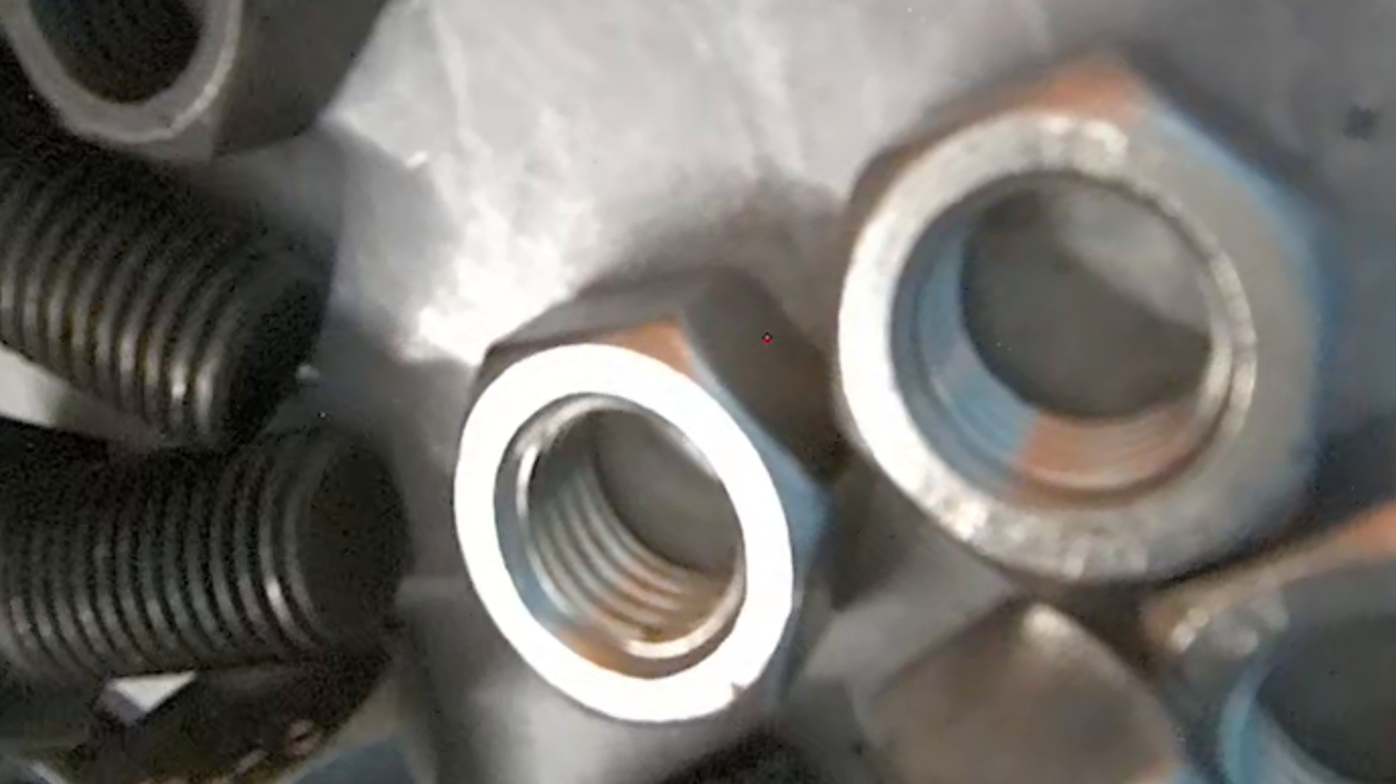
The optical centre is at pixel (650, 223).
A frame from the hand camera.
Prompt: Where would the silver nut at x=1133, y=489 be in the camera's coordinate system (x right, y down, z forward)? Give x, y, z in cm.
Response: 2.6, 1.3, 7.0

